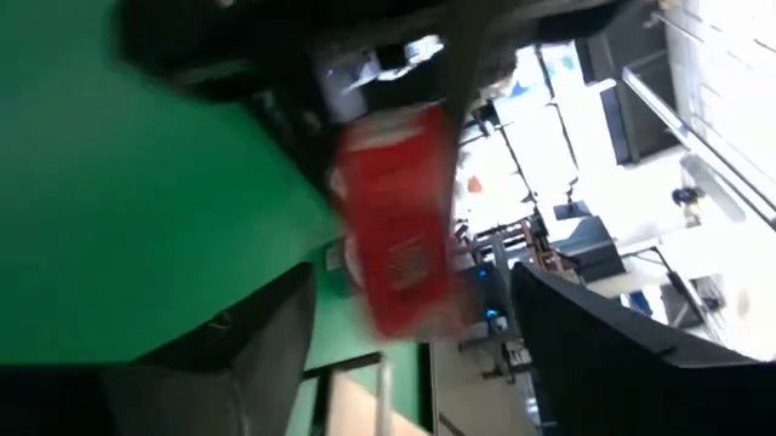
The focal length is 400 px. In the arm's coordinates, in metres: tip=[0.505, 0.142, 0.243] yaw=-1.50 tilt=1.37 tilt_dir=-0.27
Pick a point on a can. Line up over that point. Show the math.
Can: at (394, 236)
Where the gripper would land: (408, 288)
Gap right in the picture ≈ -0.011 m
Gap up in the picture ≈ 0.010 m
Picture right, in the arm's axes = (cos(yaw), sin(yaw)) = (cos(-1.50), sin(-1.50)) = (0.071, -0.997)
Picture up, in the arm's axes = (-sin(yaw), cos(yaw)) = (0.997, 0.071)
Move = gap right × picture right + gap up × picture up = -0.011 × (0.071, -0.997) + 0.010 × (0.997, 0.071) = (0.009, 0.012) m
Target = tip + move = (0.505, 0.142) + (0.009, 0.012) = (0.514, 0.154) m
Distance to move = √(0.009² + 0.012²) = 0.015 m
Lined up before moving (within 0.02 m)? 0.015 < 0.02, so yes
